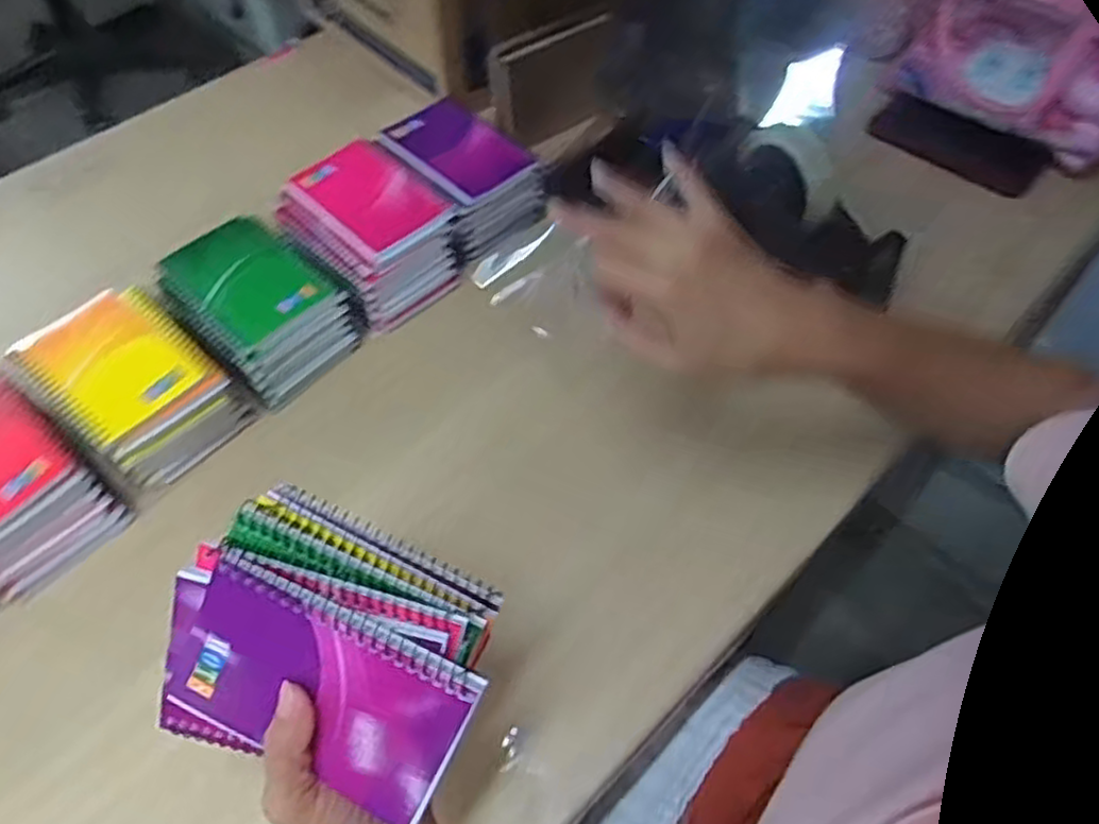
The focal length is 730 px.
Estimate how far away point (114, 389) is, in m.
0.521
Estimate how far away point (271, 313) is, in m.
0.566
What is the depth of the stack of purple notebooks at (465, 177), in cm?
66.9
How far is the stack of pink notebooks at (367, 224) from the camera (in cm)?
63.9
